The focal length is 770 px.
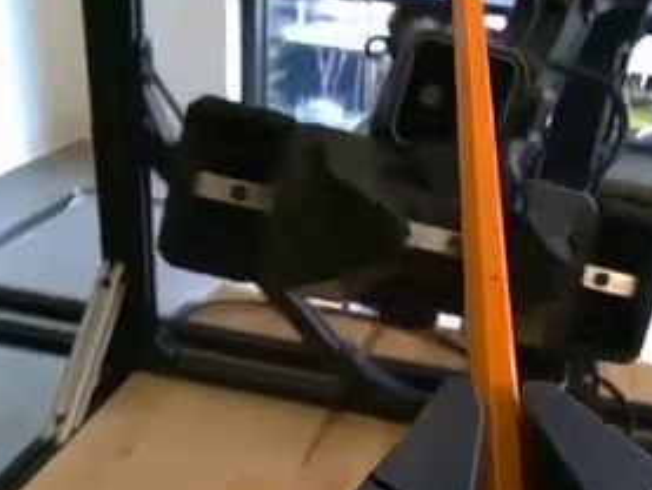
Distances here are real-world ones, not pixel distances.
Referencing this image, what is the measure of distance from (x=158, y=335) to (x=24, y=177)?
117.61 inches

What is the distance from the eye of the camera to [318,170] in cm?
24.6

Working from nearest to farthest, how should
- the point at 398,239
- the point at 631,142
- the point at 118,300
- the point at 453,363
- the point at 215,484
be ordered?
the point at 398,239
the point at 215,484
the point at 118,300
the point at 453,363
the point at 631,142

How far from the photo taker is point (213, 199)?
24.6 cm

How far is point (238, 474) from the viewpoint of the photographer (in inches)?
23.47

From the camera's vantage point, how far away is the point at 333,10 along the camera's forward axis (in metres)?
3.521

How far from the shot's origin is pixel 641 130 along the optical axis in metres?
1.005

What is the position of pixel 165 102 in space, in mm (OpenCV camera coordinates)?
(-124, -112, 637)

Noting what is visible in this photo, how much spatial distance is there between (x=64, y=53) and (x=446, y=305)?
3.798m

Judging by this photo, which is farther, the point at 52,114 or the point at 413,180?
the point at 52,114

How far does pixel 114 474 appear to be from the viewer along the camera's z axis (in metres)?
0.594

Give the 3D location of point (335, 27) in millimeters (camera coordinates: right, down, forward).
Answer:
(54, -982, 3544)

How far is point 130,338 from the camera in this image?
2.315ft

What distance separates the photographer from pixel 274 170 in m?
0.247

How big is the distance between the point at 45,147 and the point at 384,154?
3722 millimetres

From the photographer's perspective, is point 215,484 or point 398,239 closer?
point 398,239

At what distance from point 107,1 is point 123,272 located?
220 mm

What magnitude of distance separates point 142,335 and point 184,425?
9.9cm

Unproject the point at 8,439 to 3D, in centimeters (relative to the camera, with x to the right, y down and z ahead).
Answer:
(-24.6, 15.3, 62.8)

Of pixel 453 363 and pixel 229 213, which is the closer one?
pixel 229 213

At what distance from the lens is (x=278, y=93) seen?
373.9cm

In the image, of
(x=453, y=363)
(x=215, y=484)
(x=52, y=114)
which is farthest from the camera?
(x=52, y=114)

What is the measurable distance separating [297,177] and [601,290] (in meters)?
0.106
